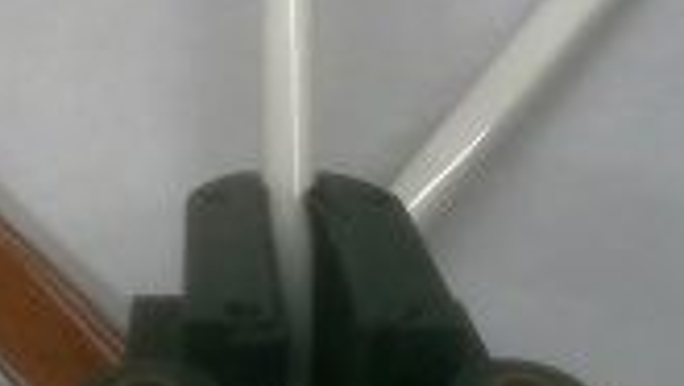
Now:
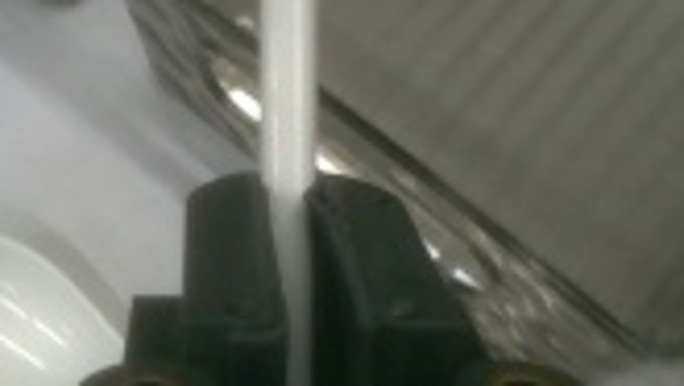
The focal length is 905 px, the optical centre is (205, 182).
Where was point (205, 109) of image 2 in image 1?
out of view
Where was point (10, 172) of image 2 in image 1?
out of view
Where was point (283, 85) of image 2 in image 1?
moved
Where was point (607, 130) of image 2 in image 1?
out of view
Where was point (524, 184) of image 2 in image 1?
out of view
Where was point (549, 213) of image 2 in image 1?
out of view
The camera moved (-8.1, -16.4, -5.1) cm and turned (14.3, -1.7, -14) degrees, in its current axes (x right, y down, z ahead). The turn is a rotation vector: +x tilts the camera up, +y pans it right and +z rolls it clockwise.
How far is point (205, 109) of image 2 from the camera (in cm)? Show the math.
Same point in image 1: out of view, so can't triangulate
Depth ~ 25.6 cm
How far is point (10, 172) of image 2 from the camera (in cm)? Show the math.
Same point in image 1: out of view, so can't triangulate
Depth ~ 26.6 cm
